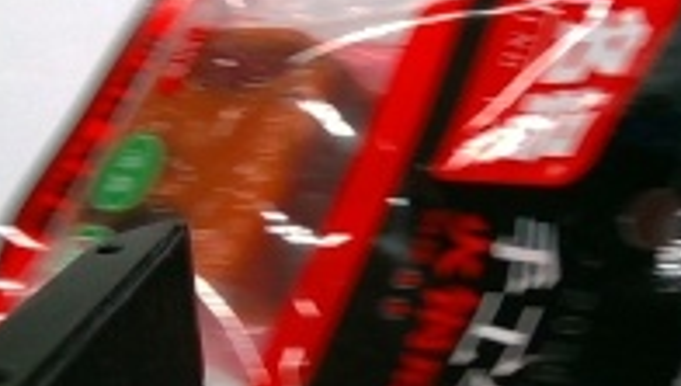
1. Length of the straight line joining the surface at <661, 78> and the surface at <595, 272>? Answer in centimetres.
3.1
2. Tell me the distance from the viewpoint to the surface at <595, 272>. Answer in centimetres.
10.4
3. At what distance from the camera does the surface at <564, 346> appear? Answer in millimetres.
102
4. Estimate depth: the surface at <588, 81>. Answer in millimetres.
116
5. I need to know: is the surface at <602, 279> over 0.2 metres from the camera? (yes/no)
no
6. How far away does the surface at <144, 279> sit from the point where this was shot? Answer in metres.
0.083
